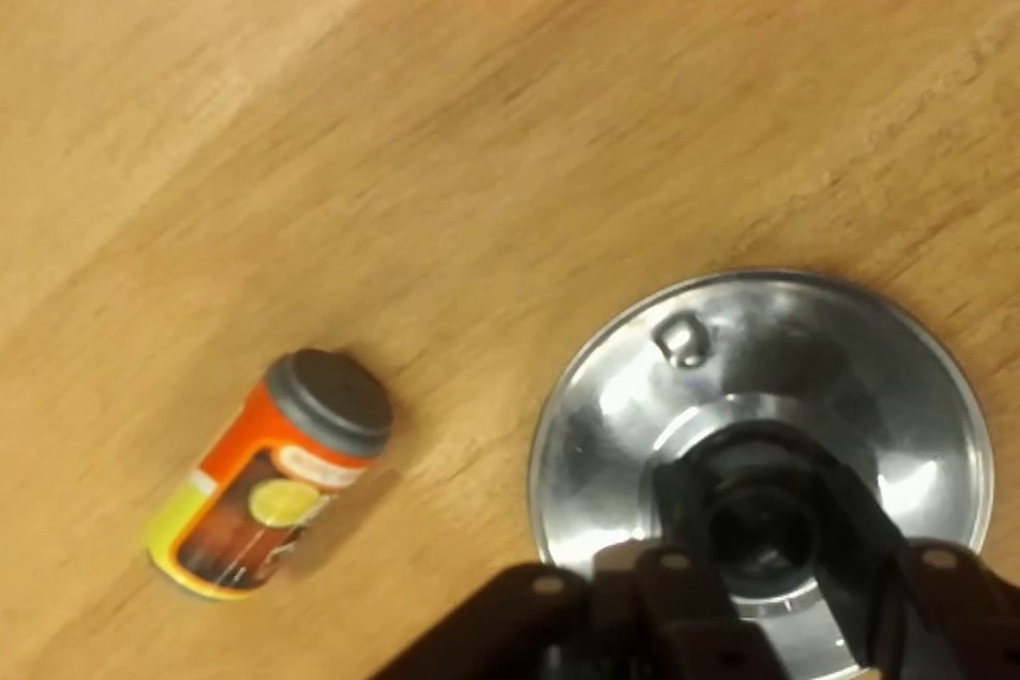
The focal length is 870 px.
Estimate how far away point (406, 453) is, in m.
0.197
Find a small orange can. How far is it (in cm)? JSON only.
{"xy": [301, 445], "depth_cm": 16.9}
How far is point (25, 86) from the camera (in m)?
0.179
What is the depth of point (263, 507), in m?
0.175
